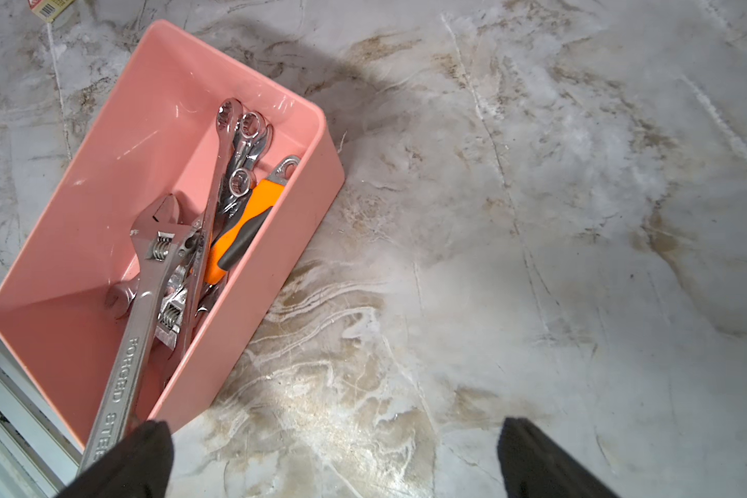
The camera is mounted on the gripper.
Prompt: Which direction and how far sideways to align the fingertips with the salmon-pink storage box near (145, 154) in centimetres?
Response: Left 15.6 centimeters

Prompt: Looking at this wrist-camera photo, should the end effector go up or down to be pointed right at the salmon-pink storage box near (145, 154)?
Response: Up

Prompt: Question for the scene: gripper goes 10 centimeters ahead in its facing direction — is the salmon-pink storage box near (145, 154) still beyond it? Reply YES or NO.
Response: YES

